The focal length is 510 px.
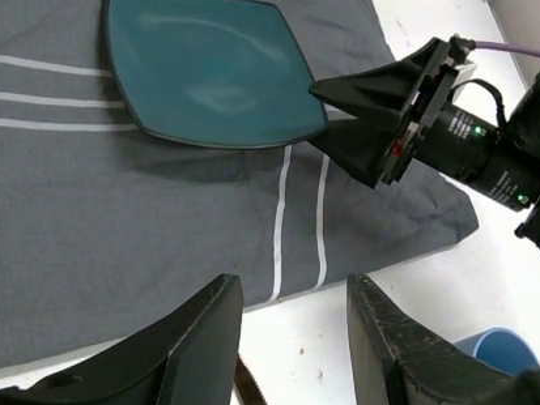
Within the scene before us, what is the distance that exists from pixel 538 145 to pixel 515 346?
0.519ft

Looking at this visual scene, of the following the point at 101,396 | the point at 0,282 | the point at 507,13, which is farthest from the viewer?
the point at 507,13

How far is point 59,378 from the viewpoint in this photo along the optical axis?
76 millimetres

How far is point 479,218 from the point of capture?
0.620 meters

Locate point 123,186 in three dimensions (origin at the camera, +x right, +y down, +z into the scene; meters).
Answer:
(-0.111, -0.012, 0.400)

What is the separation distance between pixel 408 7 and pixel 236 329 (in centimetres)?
68.9

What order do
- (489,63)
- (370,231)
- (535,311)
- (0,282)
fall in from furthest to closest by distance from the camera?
(489,63)
(535,311)
(370,231)
(0,282)

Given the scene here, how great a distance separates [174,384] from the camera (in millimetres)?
80

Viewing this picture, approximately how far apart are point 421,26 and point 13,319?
24.84 inches

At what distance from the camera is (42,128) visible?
0.384 m

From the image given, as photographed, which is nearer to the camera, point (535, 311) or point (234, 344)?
point (234, 344)

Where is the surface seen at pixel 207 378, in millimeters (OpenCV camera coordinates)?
(-13, 35, 102)

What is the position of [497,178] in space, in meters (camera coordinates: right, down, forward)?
(0.188, -0.020, 0.410)

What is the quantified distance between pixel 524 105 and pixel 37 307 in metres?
0.370

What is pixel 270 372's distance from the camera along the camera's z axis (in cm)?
40.6

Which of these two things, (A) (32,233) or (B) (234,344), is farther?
(A) (32,233)

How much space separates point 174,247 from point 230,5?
26.0cm

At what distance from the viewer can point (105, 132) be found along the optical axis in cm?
40.9

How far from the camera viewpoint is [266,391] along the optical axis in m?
0.398

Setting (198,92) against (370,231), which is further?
(370,231)

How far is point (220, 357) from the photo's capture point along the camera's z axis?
0.381 ft

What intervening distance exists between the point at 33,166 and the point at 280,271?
0.204 m

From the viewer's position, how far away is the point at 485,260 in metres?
0.596
